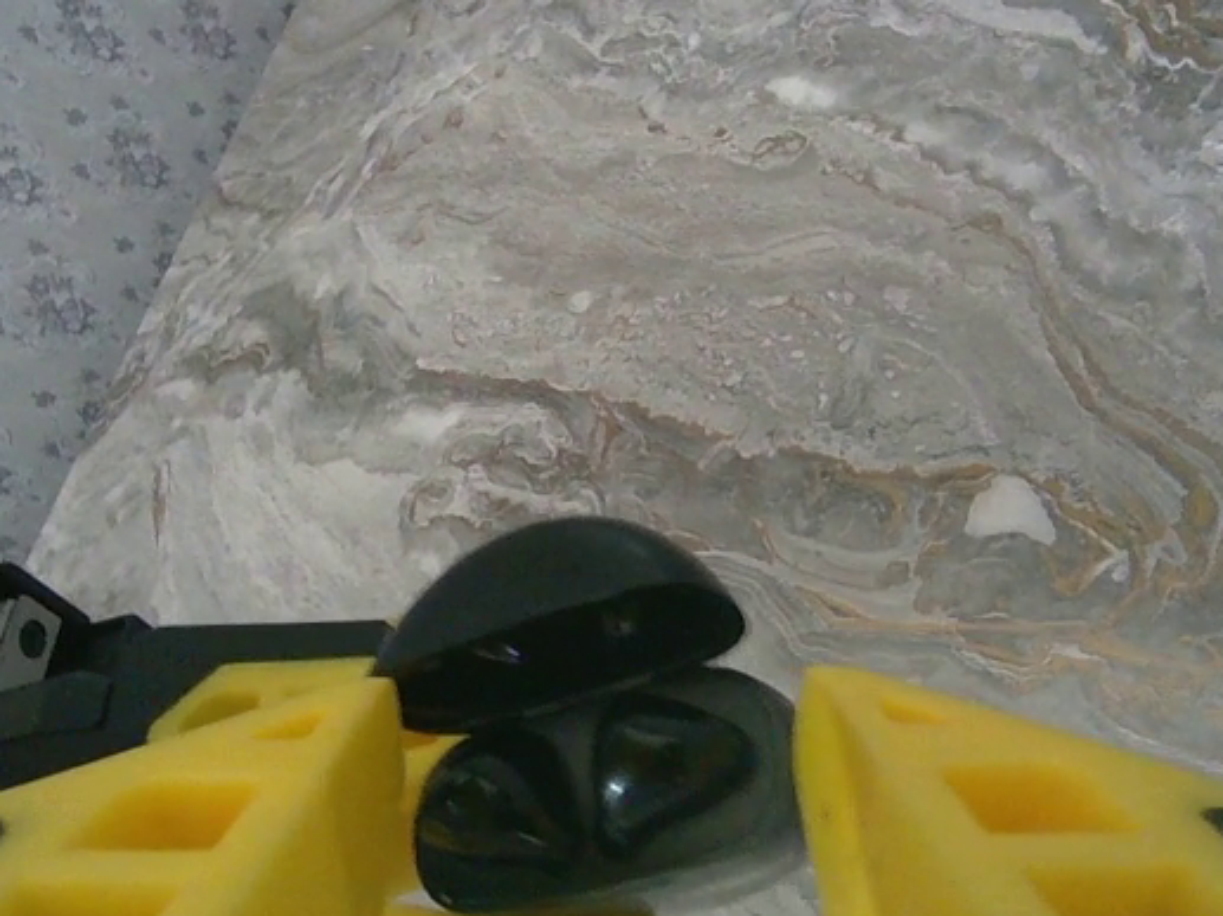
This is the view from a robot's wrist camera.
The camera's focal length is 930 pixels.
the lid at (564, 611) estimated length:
36 millimetres
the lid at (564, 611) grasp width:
19 millimetres
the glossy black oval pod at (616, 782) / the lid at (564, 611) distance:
18 millimetres
